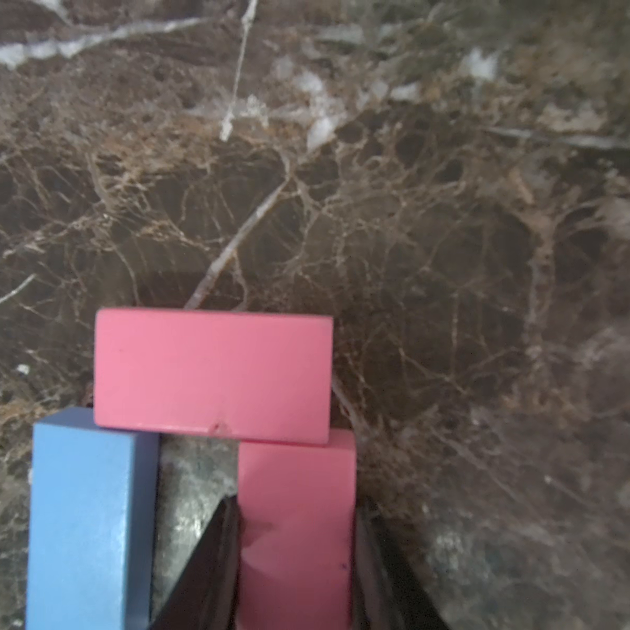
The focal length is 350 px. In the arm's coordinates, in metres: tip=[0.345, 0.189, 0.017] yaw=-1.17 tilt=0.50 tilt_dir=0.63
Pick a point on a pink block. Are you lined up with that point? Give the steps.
Pink block: pixel (295, 567)
Spot straight below the gripper: (295, 517)
Gap right in the picture ≈ 0.002 m
Gap up in the picture ≈ -0.006 m
Picture right, in the arm's axes = (cos(yaw), sin(yaw)) = (cos(-1.17), sin(-1.17)) = (0.390, -0.921)
Picture up, in the arm's axes = (-sin(yaw), cos(yaw)) = (0.921, 0.390)
Move = gap right · picture right + gap up · picture up = 0.002 · (0.390, -0.921) + (-0.006) · (0.921, 0.390) = (-0.005, -0.004) m
Goal = tip + move = (0.345, 0.189) + (-0.005, -0.004) = (0.340, 0.185) m
Length of the move = √((-0.005)² + (-0.004)²) = 0.006 m
Lined up (within 0.02 m)? 0.006 < 0.02, so yes
